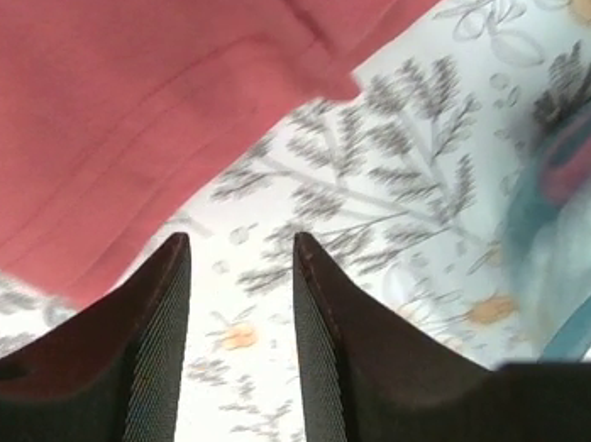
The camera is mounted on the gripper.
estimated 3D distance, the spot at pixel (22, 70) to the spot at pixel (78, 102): 1.7 centimeters
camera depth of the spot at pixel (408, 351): 8.5 centimeters
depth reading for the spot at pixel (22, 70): 16.2 centimeters
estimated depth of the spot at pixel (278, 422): 31.0 centimeters
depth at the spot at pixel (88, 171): 18.6 centimeters
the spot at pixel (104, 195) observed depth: 19.1 centimeters
